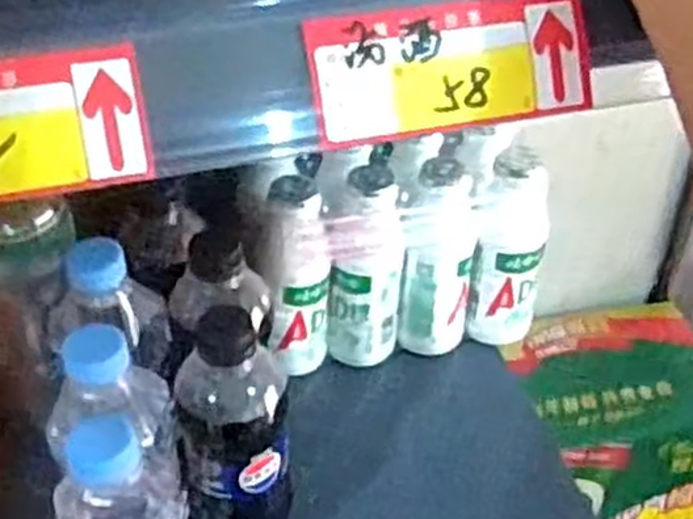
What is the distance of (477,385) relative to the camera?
2.259ft

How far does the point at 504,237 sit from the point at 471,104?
36.7 cm

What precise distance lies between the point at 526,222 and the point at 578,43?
356 millimetres

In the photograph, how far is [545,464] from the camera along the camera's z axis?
0.636 m

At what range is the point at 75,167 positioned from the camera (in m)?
0.277

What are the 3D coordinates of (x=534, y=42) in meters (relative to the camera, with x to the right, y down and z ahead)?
(0.059, -0.068, 0.311)

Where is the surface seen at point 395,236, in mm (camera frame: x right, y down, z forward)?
(32, -15, 642)

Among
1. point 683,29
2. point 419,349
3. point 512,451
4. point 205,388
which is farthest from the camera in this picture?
point 419,349

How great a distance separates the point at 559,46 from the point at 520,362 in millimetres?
726

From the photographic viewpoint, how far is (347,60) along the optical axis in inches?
11.61

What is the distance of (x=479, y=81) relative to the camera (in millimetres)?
306

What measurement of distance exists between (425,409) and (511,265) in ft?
0.371

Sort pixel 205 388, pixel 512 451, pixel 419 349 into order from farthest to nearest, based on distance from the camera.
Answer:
pixel 419 349 > pixel 512 451 > pixel 205 388

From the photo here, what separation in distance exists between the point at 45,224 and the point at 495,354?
1.102 ft

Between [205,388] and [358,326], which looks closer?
[205,388]

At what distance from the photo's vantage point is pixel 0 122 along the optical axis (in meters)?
0.271

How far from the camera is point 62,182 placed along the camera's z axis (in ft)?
0.907

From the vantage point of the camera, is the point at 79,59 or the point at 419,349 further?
the point at 419,349

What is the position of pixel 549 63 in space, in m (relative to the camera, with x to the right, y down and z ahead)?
(0.063, -0.061, 0.311)

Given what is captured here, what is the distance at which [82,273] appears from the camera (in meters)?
0.547

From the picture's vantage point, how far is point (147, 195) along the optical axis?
60.3 cm

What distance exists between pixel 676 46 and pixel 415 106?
0.076 m

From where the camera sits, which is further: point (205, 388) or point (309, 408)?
point (309, 408)
